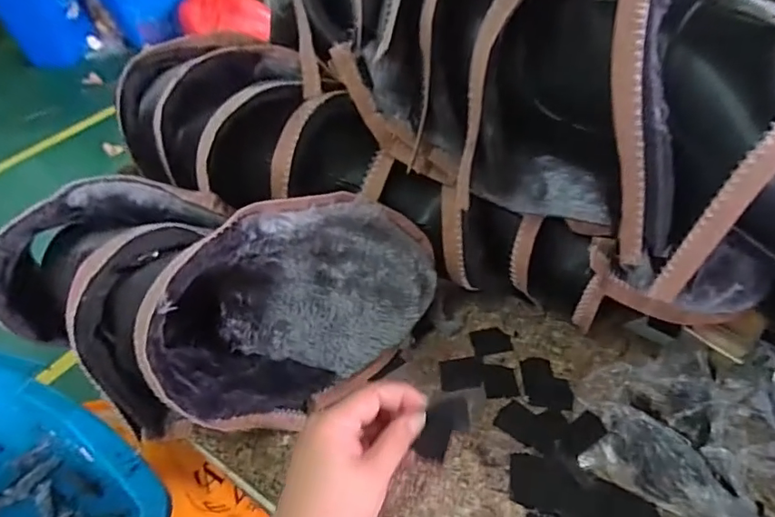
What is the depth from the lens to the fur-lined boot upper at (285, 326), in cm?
41.8
